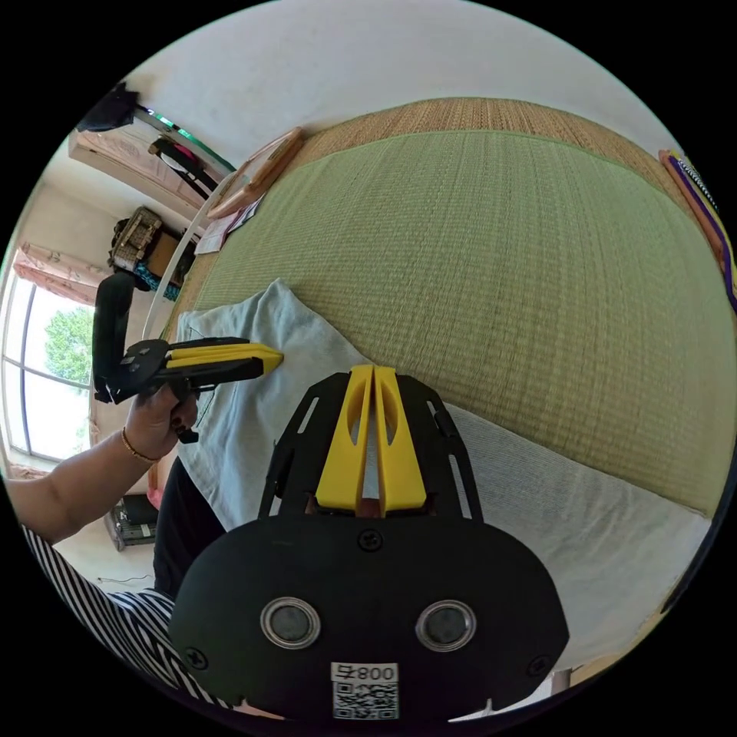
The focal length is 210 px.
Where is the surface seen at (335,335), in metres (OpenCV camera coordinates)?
(-0.041, -0.049, 0.251)

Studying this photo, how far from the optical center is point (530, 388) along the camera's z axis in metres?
0.16

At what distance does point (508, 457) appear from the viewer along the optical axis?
0.499ft

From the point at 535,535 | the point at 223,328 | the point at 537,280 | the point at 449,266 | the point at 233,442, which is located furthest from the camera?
the point at 223,328

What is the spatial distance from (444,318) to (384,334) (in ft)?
0.22

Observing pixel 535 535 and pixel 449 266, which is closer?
pixel 535 535

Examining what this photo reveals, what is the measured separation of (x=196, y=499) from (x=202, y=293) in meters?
0.60

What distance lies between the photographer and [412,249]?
0.24 m

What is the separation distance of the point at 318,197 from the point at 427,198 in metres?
0.26

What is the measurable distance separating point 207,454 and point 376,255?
1.480 ft

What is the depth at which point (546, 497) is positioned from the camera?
129 millimetres

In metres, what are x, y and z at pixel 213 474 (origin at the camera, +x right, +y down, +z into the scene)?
(-0.291, 0.179, 0.310)

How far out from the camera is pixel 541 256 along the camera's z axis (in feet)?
0.55

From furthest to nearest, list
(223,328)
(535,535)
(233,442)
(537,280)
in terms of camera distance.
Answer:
(223,328), (233,442), (537,280), (535,535)

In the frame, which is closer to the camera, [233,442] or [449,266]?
[449,266]

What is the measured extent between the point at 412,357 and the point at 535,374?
122 mm

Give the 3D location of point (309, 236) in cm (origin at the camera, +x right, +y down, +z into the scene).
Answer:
(-11.2, -26.1, 34.0)

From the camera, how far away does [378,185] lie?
291 mm

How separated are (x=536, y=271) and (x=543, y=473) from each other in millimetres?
198

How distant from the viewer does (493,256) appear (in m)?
0.19

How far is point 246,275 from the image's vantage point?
0.42 metres

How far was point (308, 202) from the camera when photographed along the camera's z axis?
1.236 feet

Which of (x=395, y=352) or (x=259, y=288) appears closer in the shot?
(x=395, y=352)
